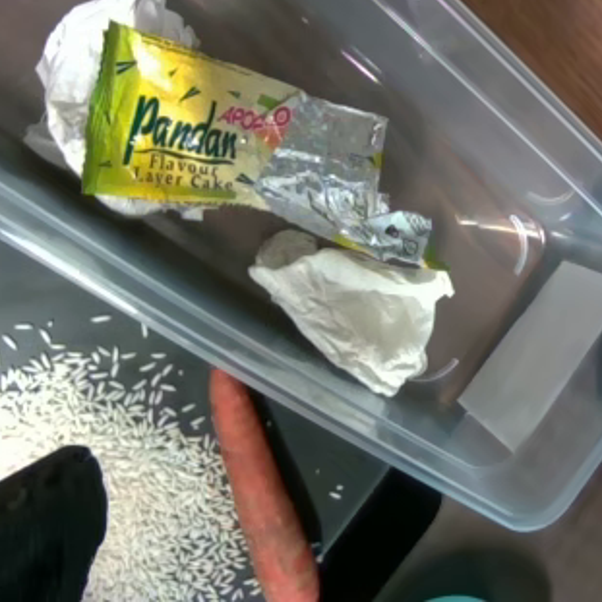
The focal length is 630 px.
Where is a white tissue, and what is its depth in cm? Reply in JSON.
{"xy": [357, 301], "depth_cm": 26.2}
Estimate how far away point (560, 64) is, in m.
0.322
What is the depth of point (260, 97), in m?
0.238
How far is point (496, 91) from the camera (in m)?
0.226
